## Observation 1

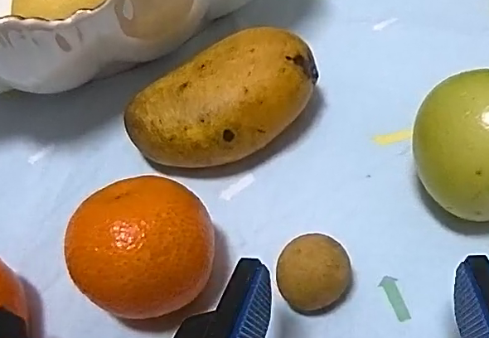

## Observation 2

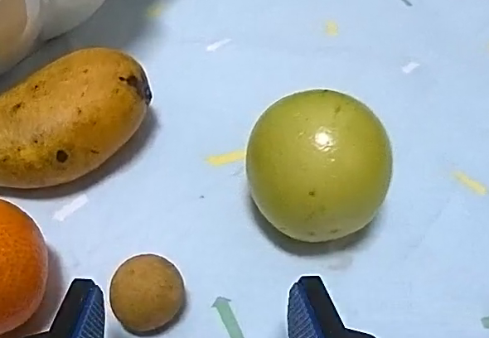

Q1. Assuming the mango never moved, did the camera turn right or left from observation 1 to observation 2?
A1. right

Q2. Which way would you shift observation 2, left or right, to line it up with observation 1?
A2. right

